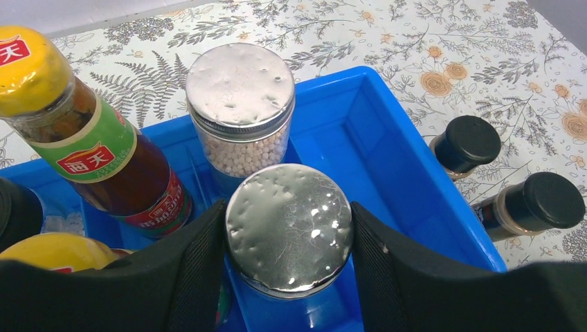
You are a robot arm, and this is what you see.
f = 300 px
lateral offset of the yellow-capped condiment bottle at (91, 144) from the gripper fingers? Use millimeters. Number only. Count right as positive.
-90

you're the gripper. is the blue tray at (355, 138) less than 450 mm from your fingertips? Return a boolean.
true

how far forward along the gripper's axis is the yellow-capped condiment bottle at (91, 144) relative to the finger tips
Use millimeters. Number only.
12

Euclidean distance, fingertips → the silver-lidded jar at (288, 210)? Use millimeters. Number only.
21

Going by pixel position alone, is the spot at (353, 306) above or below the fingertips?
below

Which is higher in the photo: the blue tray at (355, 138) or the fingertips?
the blue tray at (355, 138)

